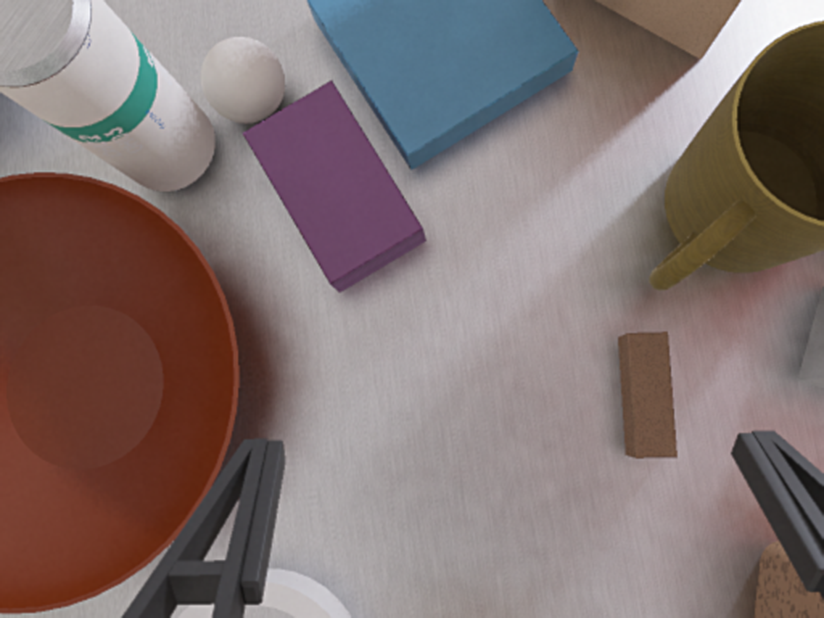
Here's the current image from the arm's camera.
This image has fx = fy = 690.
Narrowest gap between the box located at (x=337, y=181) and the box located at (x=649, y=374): 10.9cm
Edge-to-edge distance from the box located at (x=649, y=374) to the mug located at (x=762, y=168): 2.2cm
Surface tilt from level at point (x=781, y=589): 90°
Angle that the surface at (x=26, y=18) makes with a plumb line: 90°
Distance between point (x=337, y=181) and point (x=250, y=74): 6.7cm
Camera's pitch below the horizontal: 81°
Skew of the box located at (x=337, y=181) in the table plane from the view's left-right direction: 59°
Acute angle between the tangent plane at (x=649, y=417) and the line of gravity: 90°
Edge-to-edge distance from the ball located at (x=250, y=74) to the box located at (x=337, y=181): 0.6cm
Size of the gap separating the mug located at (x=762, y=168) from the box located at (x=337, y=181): 10.7cm
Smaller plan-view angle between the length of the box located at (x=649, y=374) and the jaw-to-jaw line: 89°
